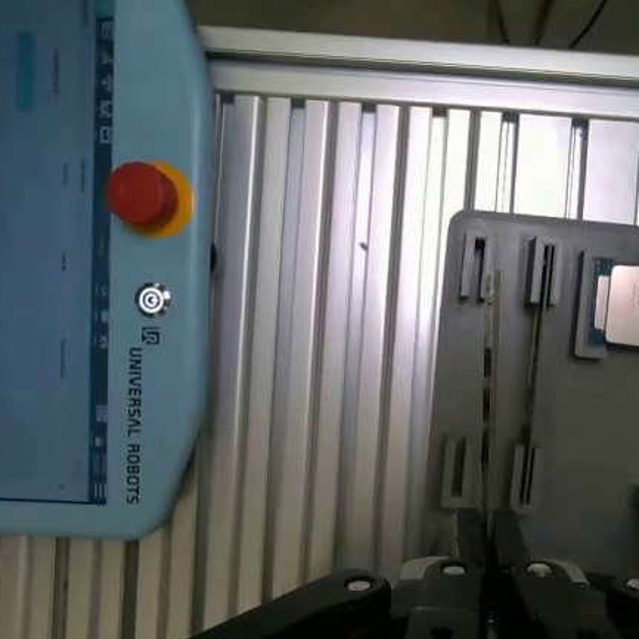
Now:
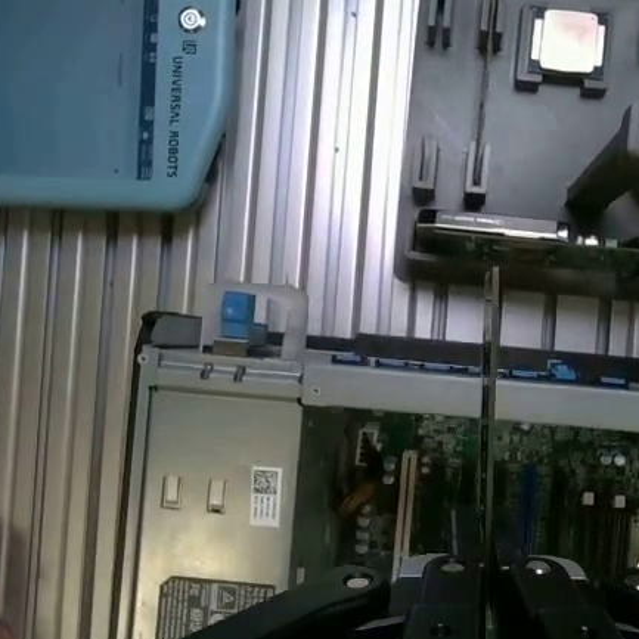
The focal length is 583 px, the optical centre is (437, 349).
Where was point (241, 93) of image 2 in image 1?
[222, 356]
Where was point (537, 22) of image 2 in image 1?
[602, 281]
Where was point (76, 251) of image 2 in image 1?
[19, 556]
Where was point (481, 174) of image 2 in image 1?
[530, 491]
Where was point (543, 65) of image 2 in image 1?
[610, 338]
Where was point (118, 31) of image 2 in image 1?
[60, 309]
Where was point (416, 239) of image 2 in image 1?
hidden
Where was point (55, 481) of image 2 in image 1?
out of view
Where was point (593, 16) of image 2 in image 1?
out of view
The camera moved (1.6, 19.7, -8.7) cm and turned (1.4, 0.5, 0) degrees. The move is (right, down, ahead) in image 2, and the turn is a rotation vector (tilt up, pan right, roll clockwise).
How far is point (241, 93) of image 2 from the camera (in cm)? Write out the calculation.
Match in image 1: (222, 356)
Lens distortion: small
Corrected for the turn = (222, 356) rotated by (-1.4, -0.5, 0) degrees = (216, 370)
Shift in y = 370 − 93 = 277 px
Pixels from centre = 370 − 349 = 21 px
Depth = (focal length × move down − pixels from centre × move ahead) ÷ shift = (583 × 19.7 − 21 × (-8.7)) ÷ 277 = (11485.1 − (-182.7)) ÷ 277 = 11667.8 ÷ 277 = 42.1 cm
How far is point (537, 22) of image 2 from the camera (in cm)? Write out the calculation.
Match in image 1: (602, 281)
Lens distortion: small
Corrected for the turn = (602, 281) rotated by (-1.4, -0.5, 0) degrees = (596, 296)
Shift in y = 296 − 22 = 274 px
Pixels from centre = 296 − 349 = -53 px
Depth = (focal length × move down − pixels from centre × move ahead) ÷ shift = (583 × 19.7 − (-53) × (-8.7)) ÷ 274 = (11485.1 − 461.1) ÷ 274 = 11024 ÷ 274 = 40.2 cm
